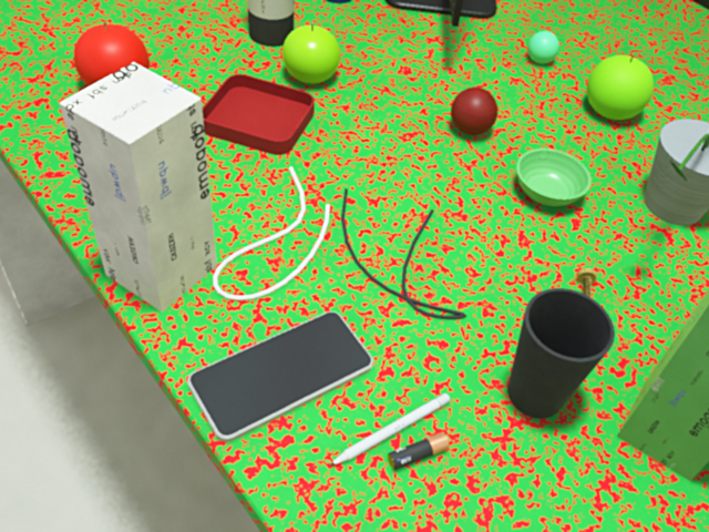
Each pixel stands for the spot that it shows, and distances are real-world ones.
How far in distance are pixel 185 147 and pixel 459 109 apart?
381 millimetres

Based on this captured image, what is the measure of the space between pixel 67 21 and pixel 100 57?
198 mm

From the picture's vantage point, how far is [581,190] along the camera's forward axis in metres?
0.809

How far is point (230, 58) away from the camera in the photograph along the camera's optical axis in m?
0.950

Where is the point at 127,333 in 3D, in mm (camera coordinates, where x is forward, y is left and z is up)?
(667, 202, -60)

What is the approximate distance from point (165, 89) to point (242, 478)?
0.307m

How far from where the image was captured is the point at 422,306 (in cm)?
70.2

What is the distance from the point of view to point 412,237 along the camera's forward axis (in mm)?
763

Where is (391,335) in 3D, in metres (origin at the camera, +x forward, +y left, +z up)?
(0.678, -0.035, -0.064)

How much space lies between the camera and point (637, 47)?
41.69 inches

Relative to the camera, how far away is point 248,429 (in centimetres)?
59.7

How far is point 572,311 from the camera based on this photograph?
602mm

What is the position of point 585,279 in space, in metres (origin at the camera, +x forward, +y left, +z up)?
(0.726, -0.233, -0.014)

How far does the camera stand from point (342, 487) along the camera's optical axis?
0.576 metres

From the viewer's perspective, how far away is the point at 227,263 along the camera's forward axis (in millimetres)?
720

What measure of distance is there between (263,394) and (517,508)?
0.227 metres

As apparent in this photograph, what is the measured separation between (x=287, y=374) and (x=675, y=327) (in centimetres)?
38.5

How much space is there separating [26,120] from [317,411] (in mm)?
490
